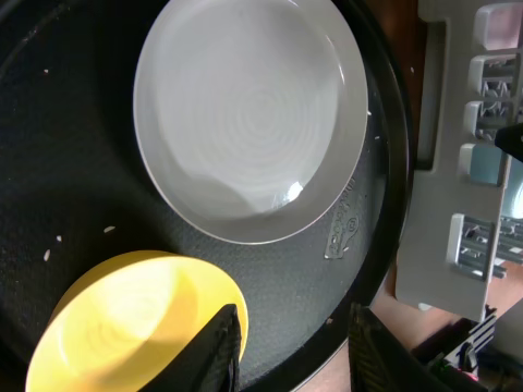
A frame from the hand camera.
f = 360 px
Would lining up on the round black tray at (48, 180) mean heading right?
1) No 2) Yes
1)
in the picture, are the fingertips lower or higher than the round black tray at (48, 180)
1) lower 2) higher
1)
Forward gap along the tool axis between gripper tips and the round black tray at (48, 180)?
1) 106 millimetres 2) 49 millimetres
1)
